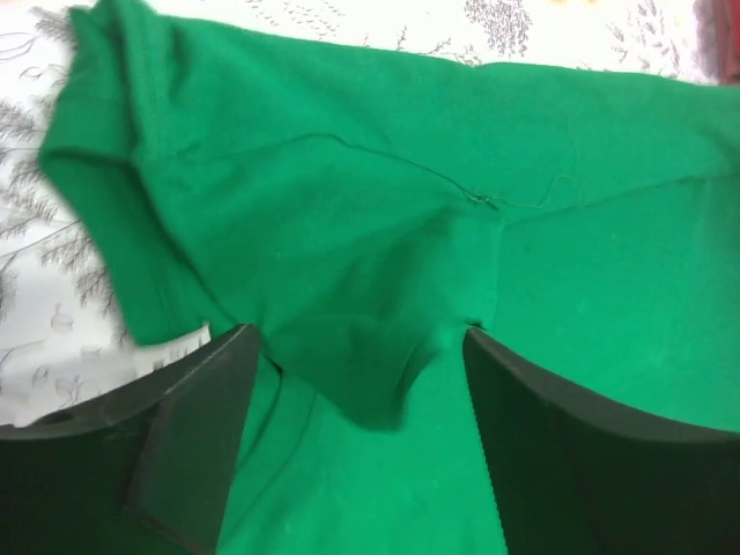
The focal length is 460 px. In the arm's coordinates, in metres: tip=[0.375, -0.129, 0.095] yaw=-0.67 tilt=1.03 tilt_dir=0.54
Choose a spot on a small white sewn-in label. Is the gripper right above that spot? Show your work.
Small white sewn-in label: at (155, 357)
Where the gripper would land: (290, 328)
Error right in the picture ≈ -0.055 m
Error up in the picture ≈ -0.009 m
Picture right, in the arm's axes = (cos(yaw), sin(yaw)) = (cos(-0.67), sin(-0.67)) = (0.784, -0.621)
Picture up, in the arm's axes = (-sin(yaw), cos(yaw)) = (0.621, 0.784)
Move = error right * picture right + error up * picture up = -0.055 * (0.784, -0.621) + (-0.009) * (0.621, 0.784) = (-0.049, 0.027) m
Goal = tip + move = (0.375, -0.129) + (-0.049, 0.027) = (0.326, -0.102) m
Distance to move = sqrt((-0.049)^2 + 0.027^2) = 0.056 m
Lined up (within 0.02 m)? 0.056 >= 0.02, so no
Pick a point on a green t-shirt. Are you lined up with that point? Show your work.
Green t-shirt: at (363, 202)
Where the gripper would land: (290, 328)
Error right in the picture ≈ 0.033 m
Error up in the picture ≈ 0.060 m
Picture right, in the arm's axes = (cos(yaw), sin(yaw)) = (cos(-0.67), sin(-0.67)) = (0.784, -0.621)
Picture up, in the arm's axes = (-sin(yaw), cos(yaw)) = (0.621, 0.784)
Move = error right * picture right + error up * picture up = 0.033 * (0.784, -0.621) + 0.060 * (0.621, 0.784) = (0.063, 0.027) m
Goal = tip + move = (0.375, -0.129) + (0.063, 0.027) = (0.438, -0.102) m
Distance to move = sqrt(0.063^2 + 0.027^2) = 0.069 m
Lined up (within 0.02 m)? 0.069 >= 0.02, so no
